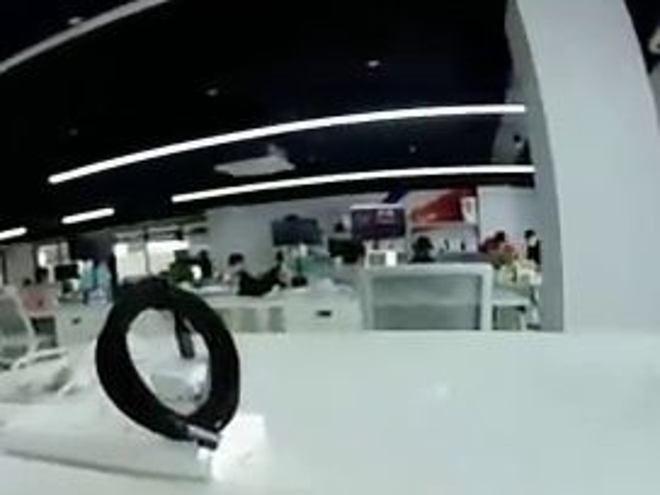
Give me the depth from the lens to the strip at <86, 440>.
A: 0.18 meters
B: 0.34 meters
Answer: B
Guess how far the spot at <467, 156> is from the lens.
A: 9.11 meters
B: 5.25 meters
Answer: B
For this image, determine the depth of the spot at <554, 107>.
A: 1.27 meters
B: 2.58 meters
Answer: B
